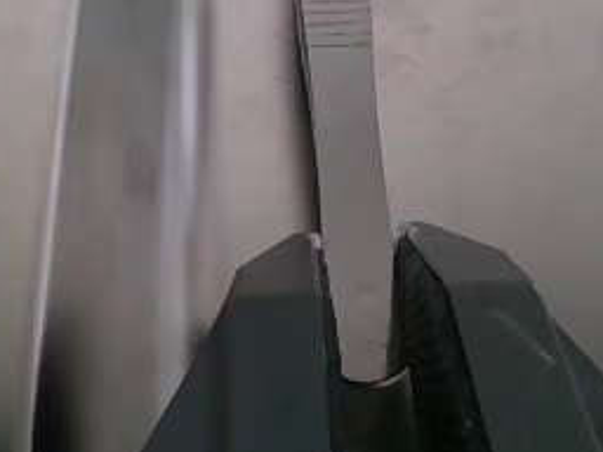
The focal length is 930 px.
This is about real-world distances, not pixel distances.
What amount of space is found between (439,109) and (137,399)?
0.054 m

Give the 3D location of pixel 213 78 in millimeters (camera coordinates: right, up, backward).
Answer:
(-11, 19, -118)

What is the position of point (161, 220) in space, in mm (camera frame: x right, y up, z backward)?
(-17, 1, -110)

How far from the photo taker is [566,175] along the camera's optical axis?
4.94 inches

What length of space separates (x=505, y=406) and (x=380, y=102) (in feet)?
0.199

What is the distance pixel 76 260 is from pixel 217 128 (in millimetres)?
28

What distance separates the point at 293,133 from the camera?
4.59 inches

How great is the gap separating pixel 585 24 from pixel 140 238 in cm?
7.7

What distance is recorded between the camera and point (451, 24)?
0.423 feet

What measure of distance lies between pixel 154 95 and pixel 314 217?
0.026 meters

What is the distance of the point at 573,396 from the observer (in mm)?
69

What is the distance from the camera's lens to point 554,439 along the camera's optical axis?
0.215 feet

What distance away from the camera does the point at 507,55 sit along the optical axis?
12.8 centimetres

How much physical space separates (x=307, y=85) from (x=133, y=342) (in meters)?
0.039

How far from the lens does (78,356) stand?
0.095 m

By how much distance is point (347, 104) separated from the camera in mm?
111

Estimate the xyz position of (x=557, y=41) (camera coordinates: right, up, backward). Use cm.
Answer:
(3.7, 2.7, -13.5)

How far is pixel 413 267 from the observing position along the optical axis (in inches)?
3.41
